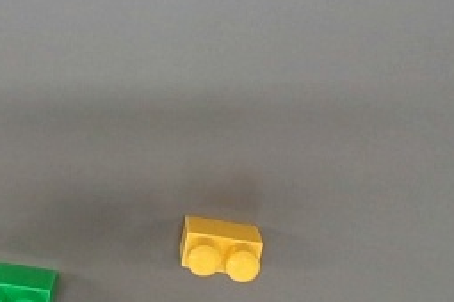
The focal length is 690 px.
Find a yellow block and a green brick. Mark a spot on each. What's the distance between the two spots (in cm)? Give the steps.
Yellow block: at (221, 246), depth ≈ 55.6 cm
Green brick: at (15, 295), depth ≈ 56.0 cm
Difference in the image plane ≈ 17.3 cm
Depth difference = 56.0 − 55.6 = 0.4 cm
Distance = √(difference in the image plane² + depth difference²) = √(17.3² + 0.4²) = 17.3 cm
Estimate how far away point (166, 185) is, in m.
0.58
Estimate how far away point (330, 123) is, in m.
0.57
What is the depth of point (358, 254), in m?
0.59
